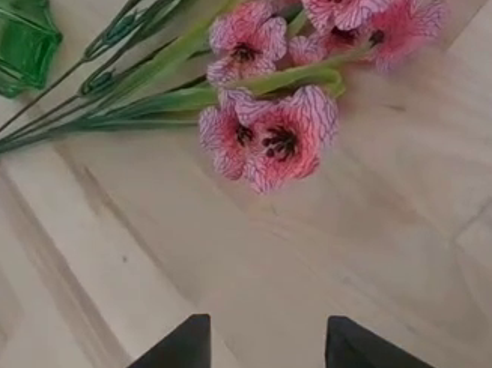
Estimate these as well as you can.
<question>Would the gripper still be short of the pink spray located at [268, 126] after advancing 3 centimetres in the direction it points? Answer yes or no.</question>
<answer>yes</answer>
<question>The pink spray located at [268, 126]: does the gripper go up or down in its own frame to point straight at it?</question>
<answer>up</answer>
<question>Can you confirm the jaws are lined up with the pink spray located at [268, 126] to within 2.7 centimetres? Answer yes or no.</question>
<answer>no</answer>
